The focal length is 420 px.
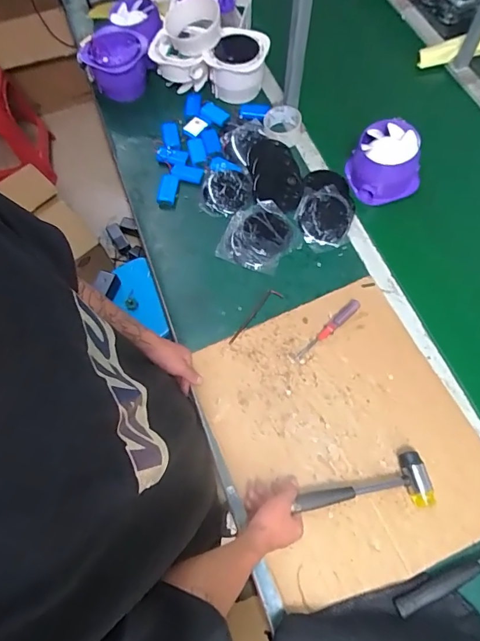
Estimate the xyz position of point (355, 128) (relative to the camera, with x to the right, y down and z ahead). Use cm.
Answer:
(34.1, -56.8, 125.5)

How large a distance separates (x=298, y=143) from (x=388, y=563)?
84.2 cm

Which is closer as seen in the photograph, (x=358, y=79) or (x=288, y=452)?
(x=288, y=452)

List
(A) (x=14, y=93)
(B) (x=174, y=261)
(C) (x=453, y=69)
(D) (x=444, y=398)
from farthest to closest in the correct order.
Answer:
(A) (x=14, y=93), (C) (x=453, y=69), (B) (x=174, y=261), (D) (x=444, y=398)

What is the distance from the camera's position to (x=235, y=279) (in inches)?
32.87

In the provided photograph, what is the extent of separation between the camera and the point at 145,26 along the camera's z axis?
104.4 cm

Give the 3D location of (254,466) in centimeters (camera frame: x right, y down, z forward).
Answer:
(2.3, 24.0, 69.7)

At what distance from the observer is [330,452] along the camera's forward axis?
0.701 m

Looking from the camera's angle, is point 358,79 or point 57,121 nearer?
point 358,79

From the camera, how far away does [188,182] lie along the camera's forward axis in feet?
3.027

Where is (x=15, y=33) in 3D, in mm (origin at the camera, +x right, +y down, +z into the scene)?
(-969, -1237, 1804)

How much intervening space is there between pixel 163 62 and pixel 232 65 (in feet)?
0.562

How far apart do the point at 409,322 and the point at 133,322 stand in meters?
0.493

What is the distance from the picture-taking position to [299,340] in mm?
776

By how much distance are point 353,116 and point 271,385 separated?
0.916 meters

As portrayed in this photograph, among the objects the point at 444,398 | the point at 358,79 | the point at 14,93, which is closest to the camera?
the point at 444,398

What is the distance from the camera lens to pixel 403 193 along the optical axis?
0.889 meters

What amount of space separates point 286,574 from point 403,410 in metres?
0.323

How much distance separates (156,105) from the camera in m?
1.031

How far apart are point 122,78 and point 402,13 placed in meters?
0.795

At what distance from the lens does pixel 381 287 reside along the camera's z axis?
814 mm

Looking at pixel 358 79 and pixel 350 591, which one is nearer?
pixel 350 591

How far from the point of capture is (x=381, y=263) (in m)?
0.847
